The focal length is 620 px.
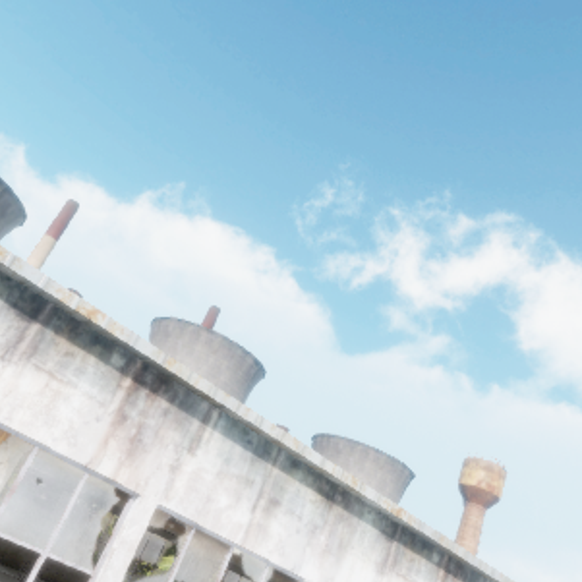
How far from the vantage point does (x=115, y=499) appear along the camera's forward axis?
83.0ft

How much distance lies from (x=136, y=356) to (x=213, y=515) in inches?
124

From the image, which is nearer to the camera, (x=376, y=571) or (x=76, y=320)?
(x=76, y=320)

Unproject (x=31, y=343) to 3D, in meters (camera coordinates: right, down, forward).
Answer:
(-3.95, 0.80, 9.16)

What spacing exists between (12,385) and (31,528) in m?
20.3

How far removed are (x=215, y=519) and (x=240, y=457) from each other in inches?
44.9

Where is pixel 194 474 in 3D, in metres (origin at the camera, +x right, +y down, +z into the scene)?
(-1.71, 3.19, 10.69)

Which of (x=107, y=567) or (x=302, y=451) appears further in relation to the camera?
(x=302, y=451)

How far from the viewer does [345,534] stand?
12.8 metres

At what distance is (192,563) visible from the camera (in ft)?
100

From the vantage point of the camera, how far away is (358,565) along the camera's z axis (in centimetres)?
1289

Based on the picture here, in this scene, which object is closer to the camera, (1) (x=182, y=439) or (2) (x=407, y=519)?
(1) (x=182, y=439)

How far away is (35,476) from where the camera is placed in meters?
26.2

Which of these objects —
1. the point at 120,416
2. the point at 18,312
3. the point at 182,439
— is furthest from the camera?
the point at 182,439

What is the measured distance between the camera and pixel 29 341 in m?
9.15

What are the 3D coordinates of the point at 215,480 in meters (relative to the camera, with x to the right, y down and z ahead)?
(-1.37, 3.36, 10.95)

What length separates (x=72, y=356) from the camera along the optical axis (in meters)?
9.54

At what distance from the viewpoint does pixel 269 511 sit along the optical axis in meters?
11.6

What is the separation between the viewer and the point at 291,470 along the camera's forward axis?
1205cm

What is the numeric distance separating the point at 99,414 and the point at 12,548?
1981cm

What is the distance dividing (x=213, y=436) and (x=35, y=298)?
3.94 m

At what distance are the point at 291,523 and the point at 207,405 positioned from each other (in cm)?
294

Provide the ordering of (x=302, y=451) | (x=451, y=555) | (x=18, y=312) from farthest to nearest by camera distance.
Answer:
(x=451, y=555) > (x=302, y=451) > (x=18, y=312)
